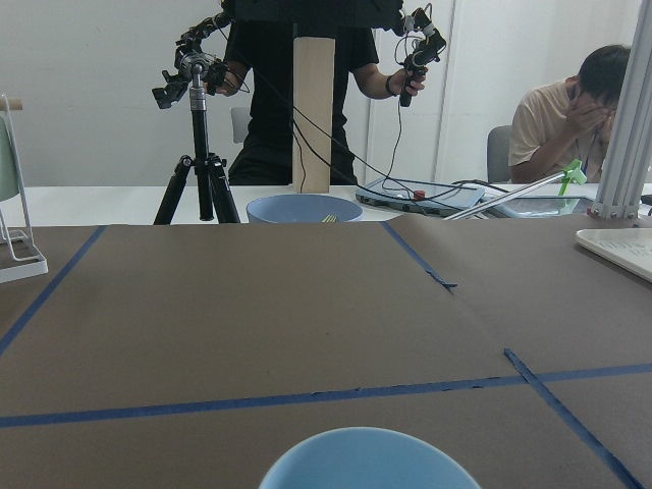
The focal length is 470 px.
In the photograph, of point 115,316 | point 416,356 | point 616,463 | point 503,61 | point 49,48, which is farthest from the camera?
point 503,61

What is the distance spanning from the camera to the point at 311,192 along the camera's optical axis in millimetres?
1275

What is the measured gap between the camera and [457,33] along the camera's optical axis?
2.475 meters

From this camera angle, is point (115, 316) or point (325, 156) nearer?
point (115, 316)

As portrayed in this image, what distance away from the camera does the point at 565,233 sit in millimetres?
700

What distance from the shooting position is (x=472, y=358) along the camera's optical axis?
1.261 feet

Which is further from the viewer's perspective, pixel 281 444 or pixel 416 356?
pixel 416 356

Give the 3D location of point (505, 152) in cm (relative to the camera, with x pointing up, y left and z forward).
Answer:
(39.8, -75.1, 198.7)

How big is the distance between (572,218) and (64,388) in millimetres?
747

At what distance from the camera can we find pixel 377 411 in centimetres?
31.9

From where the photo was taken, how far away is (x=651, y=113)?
70.6 centimetres

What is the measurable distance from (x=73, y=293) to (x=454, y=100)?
248.3cm

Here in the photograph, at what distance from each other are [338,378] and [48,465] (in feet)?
0.619

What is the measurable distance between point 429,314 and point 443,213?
0.680 metres

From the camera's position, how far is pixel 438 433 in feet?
0.990

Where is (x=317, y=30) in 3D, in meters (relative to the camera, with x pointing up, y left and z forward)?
(0.527, 0.022, 1.149)

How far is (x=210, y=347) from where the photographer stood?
1.255 ft

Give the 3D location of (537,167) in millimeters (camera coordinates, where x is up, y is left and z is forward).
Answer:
(284, -751, 1688)

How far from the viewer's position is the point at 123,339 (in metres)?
0.389

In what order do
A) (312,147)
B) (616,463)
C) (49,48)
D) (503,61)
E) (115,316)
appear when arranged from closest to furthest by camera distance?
(616,463), (115,316), (312,147), (49,48), (503,61)

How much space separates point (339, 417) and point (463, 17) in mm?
2601

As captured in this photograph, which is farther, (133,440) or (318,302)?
(318,302)

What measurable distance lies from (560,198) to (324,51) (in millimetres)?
718
